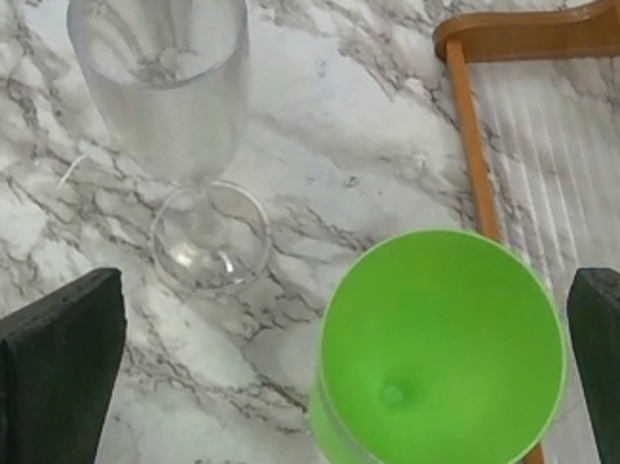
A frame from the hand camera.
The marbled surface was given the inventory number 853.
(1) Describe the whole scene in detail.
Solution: A bright green cup and a clear stemmed goblet stand on a white surface with grey-brown marbling. At the right is part of a brown wooden frame beside a pale, ribbed area. Dark gripper fingers reach in from the left and right edges, on either side of the green cup.
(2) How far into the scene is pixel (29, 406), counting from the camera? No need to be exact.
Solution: 113 mm
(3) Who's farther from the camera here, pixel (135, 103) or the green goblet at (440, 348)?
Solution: the green goblet at (440, 348)
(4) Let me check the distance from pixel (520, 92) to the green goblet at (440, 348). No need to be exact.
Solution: 218 mm
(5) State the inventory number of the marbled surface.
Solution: The marbled surface's inventory number is 853.
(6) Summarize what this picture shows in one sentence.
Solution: A gripper's dark fingers are positioned around a green cup on a marbled surface, with a clear goblet and part of a wooden frame nearby.
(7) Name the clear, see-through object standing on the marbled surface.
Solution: It is a clear stemmed goblet.
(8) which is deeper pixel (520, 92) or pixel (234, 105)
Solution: pixel (520, 92)
